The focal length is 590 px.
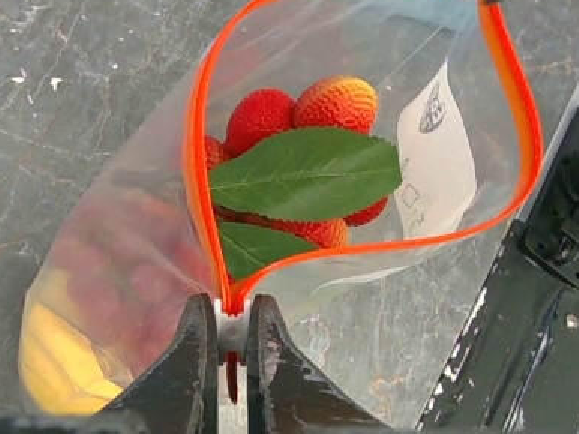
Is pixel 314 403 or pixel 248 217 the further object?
pixel 248 217

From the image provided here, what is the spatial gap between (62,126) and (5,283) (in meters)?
0.117

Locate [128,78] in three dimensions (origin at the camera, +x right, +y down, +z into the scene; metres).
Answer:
(-0.121, -0.103, 0.431)

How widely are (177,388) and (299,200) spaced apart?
15.1cm

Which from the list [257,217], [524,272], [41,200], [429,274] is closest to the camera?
[257,217]

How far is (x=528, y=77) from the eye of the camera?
59.1 centimetres

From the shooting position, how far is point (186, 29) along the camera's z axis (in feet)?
1.535

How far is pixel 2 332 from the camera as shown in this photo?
33.6 cm

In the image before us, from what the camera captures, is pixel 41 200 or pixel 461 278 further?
pixel 461 278

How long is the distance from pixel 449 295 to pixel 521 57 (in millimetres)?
279

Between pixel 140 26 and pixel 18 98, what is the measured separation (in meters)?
0.113

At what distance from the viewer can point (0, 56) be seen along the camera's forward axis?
402mm

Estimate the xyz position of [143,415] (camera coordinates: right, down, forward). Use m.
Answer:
(-0.019, 0.026, 0.075)

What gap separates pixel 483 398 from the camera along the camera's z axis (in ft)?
1.427

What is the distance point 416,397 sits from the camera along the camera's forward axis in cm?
41.8

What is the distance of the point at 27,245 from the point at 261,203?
20.4 centimetres

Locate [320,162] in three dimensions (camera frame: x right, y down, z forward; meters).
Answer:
(0.012, -0.021, 0.236)

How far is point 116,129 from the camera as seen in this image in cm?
41.2

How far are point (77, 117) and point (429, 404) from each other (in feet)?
1.054

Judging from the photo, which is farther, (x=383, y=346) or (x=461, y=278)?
(x=461, y=278)

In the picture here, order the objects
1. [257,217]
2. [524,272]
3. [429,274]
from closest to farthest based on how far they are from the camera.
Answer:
1. [257,217]
2. [429,274]
3. [524,272]

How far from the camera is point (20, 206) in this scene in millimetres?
368

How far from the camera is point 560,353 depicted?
0.471m
